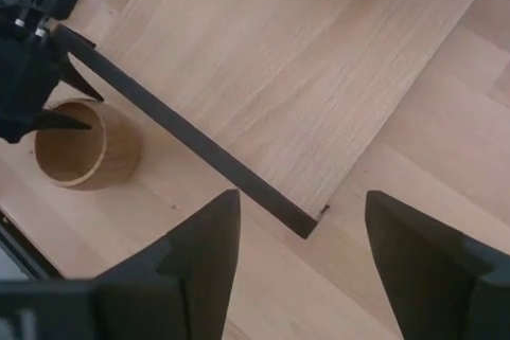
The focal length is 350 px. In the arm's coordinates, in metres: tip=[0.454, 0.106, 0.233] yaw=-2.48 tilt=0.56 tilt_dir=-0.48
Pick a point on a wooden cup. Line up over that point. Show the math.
Wooden cup: at (86, 159)
Where the gripper would land: (349, 203)
Gap right in the picture: about -0.288 m
Gap up in the picture: about 0.049 m
Picture right, in the arm's axes = (cos(yaw), sin(yaw)) = (cos(-2.48), sin(-2.48)) = (-0.789, -0.614)
Picture up, in the arm's axes = (-sin(yaw), cos(yaw)) = (0.614, -0.789)
Move = gap right * picture right + gap up * picture up = -0.288 * (-0.789, -0.614) + 0.049 * (0.614, -0.789) = (0.257, 0.138) m
Target = tip + move = (0.454, 0.106) + (0.257, 0.138) = (0.711, 0.244) m
Distance to move = sqrt(0.257^2 + 0.138^2) = 0.292 m
Lined up to begin with (within 0.02 m)? 0.292 >= 0.02, so no
